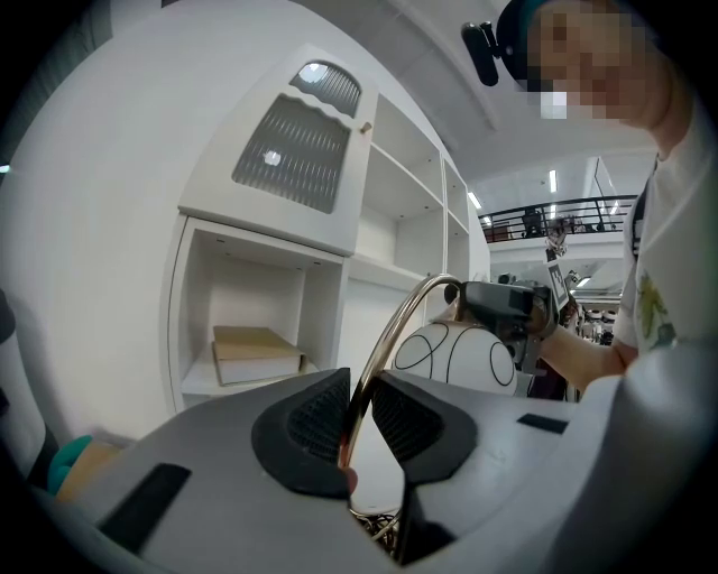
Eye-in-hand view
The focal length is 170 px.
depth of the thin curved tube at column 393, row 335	4in
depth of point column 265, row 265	18in
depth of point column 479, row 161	137in
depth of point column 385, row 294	29in
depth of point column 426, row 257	25in
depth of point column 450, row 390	3in
